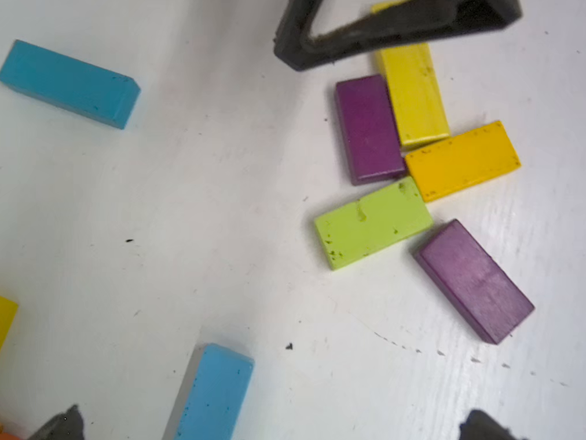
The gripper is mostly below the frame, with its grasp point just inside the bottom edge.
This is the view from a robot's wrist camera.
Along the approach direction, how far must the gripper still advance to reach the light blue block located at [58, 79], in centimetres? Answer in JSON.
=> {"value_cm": 19.9}
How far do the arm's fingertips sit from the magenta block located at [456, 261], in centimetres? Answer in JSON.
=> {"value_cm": 15.8}
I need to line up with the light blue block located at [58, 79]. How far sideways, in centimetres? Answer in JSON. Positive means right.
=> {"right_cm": -13.7}
